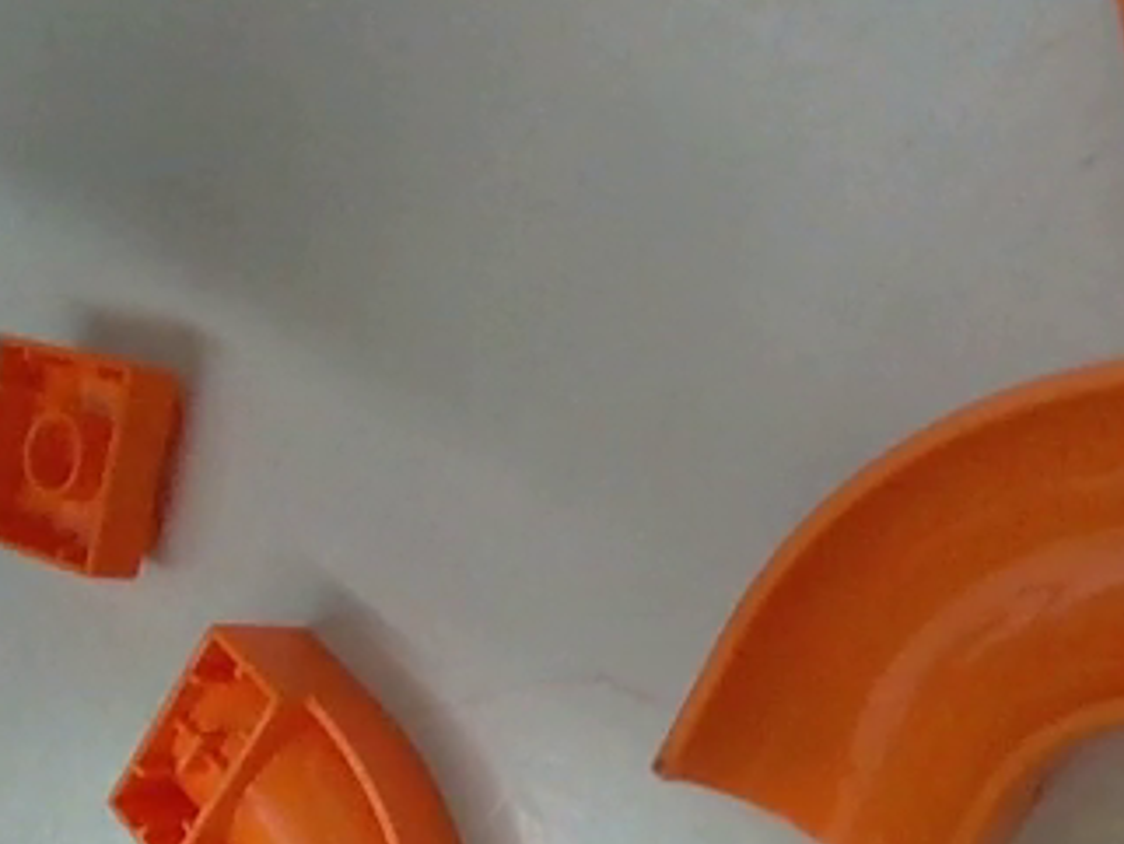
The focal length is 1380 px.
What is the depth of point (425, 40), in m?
0.184
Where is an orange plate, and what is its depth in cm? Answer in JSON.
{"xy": [82, 425], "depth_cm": 20.3}
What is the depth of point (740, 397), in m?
0.158
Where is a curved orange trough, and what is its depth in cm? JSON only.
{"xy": [274, 786], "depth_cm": 17.8}
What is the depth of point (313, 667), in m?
0.184
